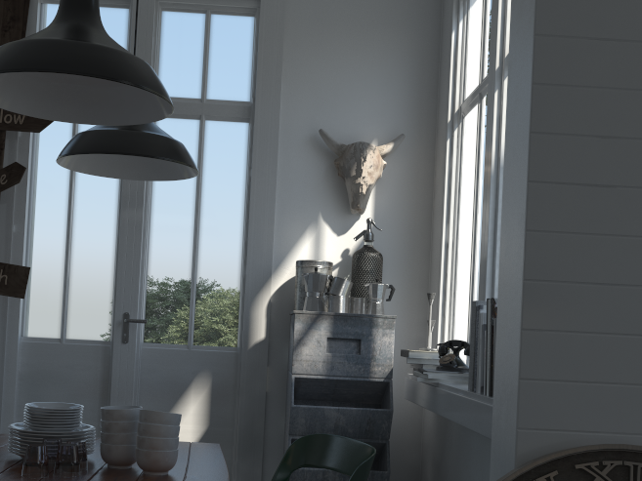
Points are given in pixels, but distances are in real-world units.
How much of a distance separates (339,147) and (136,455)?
2.54 meters

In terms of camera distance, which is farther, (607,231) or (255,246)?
(255,246)

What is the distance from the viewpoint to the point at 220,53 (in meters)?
5.08

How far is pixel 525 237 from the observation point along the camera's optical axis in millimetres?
2625

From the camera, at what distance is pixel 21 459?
2.94 m

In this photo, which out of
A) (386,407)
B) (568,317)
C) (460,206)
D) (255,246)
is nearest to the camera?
(568,317)

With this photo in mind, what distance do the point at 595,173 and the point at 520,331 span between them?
20.8 inches

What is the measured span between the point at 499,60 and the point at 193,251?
2.06 metres

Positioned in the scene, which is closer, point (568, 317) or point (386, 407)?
point (568, 317)

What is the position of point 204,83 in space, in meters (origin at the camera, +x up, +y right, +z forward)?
(0.90, -0.67, 5.04)

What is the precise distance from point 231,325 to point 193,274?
1.18ft

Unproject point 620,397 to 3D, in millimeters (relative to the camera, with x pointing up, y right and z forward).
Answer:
(-471, 894, 2593)

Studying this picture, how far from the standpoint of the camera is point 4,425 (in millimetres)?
4716

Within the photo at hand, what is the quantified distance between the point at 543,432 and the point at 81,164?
8.57 ft

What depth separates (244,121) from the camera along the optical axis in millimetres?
5044

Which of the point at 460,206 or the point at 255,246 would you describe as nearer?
the point at 460,206

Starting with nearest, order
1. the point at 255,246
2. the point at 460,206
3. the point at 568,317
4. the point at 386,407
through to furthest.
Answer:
the point at 568,317 < the point at 386,407 < the point at 460,206 < the point at 255,246

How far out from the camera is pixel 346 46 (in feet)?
16.6

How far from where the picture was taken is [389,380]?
13.9ft

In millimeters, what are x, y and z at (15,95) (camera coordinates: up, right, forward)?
(503, -1060, 3018)

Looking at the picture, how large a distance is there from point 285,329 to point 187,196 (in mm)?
950

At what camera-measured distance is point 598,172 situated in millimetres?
2658

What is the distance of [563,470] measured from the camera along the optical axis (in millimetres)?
2499
